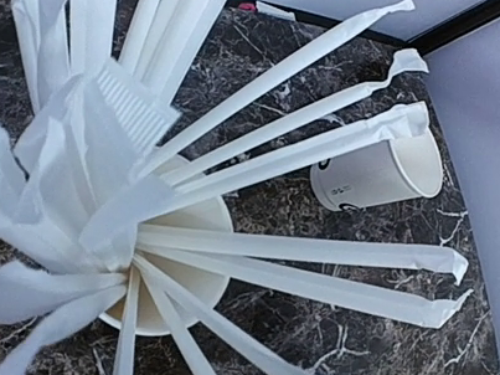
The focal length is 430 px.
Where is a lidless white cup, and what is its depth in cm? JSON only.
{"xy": [396, 170], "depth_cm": 33.7}
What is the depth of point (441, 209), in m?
0.591
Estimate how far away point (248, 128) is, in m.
0.393
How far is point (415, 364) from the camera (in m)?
0.463
